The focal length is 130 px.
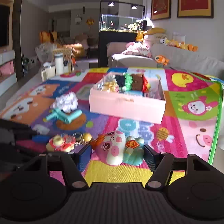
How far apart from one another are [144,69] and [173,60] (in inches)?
40.02

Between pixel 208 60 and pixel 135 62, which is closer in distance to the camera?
pixel 208 60

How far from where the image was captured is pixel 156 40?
1778 millimetres

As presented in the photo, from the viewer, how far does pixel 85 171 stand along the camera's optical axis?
0.204 metres

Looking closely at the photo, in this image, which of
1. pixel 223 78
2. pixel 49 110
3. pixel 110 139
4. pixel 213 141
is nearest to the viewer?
pixel 110 139

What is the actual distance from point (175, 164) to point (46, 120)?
0.335 meters

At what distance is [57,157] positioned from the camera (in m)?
0.085

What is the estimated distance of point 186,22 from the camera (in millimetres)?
1245

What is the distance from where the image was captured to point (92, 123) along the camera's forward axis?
320 mm

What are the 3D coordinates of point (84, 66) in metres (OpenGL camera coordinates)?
(-0.314, 0.506, -1.360)

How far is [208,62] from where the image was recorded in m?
0.876

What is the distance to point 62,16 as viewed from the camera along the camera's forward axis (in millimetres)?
4096

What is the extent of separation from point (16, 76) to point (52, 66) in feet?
7.668

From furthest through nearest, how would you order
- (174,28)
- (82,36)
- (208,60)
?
(82,36) → (174,28) → (208,60)

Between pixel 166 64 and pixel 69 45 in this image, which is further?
pixel 69 45

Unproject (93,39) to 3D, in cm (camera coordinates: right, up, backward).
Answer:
(-70.2, 267.9, -417.9)

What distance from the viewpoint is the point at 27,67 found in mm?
2882

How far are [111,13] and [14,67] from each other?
324.2 centimetres

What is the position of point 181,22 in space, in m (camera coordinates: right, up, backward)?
(0.989, 1.334, -1.327)

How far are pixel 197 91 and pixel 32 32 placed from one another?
4327 mm

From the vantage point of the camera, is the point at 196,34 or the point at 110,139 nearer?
the point at 110,139

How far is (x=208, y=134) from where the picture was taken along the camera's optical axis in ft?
0.916

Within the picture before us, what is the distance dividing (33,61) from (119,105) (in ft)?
13.638
